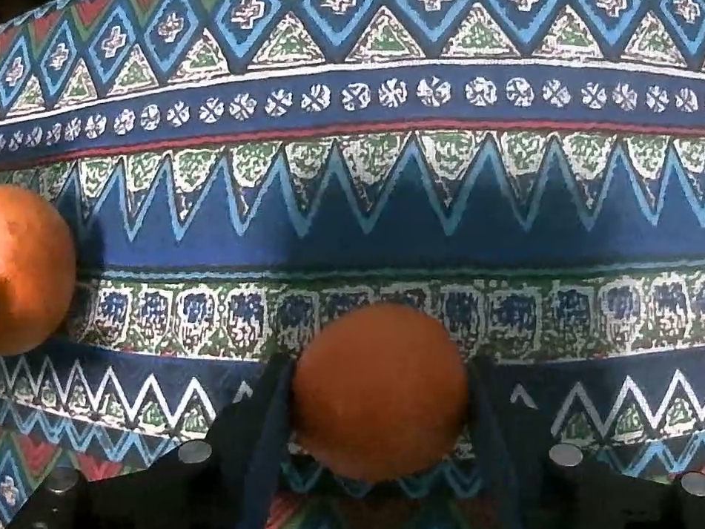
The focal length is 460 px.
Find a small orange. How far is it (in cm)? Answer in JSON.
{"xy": [382, 378], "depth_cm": 9.9}
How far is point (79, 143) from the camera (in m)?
0.16
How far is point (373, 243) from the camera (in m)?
0.15
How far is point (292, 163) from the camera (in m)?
0.15
